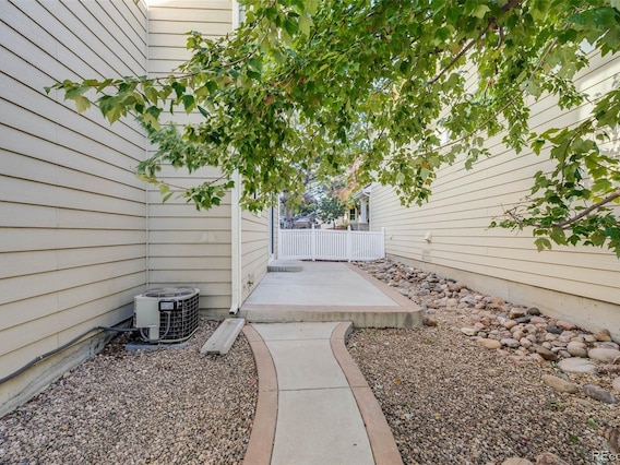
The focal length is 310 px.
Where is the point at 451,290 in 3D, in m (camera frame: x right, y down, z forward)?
(2.63, 1.09, 5.66)

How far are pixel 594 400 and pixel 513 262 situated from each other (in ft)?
8.68

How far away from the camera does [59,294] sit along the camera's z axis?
8.04ft

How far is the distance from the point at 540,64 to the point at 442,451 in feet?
8.34

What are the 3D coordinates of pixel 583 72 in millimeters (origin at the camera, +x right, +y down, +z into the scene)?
(3147, -1840, 3482)

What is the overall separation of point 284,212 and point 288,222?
28.4 inches

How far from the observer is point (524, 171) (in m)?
4.33

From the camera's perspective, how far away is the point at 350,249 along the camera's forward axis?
10.8 meters

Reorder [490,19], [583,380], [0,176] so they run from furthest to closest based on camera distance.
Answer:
[583,380]
[0,176]
[490,19]

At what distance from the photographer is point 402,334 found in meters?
3.51

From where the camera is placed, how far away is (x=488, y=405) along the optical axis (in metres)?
2.12

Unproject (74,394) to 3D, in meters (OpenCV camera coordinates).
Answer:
(-1.72, 1.18, 2.25)

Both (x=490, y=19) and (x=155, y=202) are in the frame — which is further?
(x=155, y=202)

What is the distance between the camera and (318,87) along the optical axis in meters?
1.76

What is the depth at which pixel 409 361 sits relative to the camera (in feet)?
9.28

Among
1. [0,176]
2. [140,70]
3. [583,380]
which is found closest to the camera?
[0,176]

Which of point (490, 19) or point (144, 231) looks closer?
point (490, 19)

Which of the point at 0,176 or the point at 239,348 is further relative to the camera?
the point at 239,348

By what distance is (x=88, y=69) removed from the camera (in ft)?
9.16

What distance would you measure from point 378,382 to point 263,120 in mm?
2179

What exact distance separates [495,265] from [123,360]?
5183 mm

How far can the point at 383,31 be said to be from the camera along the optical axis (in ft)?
5.97

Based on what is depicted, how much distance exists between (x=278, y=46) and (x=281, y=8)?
0.16 metres
